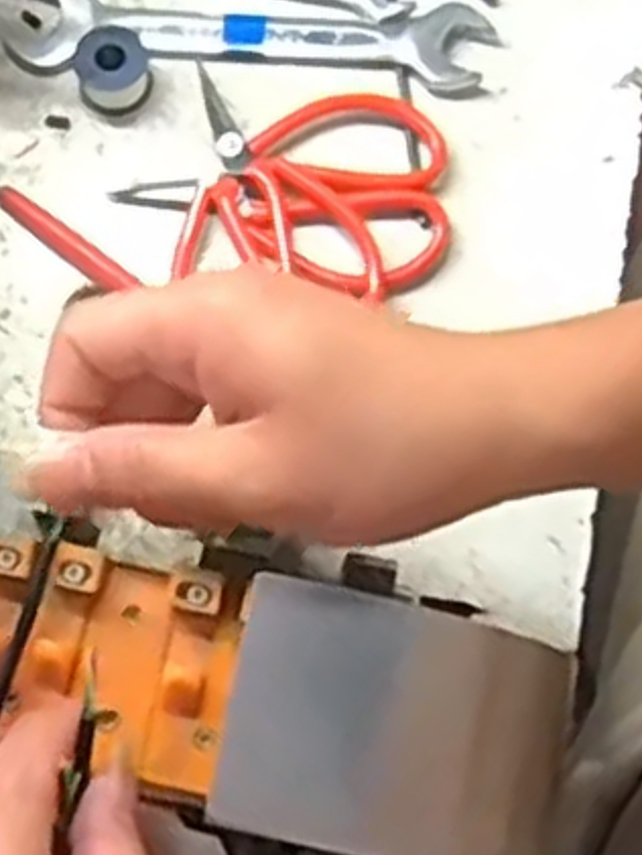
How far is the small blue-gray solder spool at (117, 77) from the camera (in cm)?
52.4
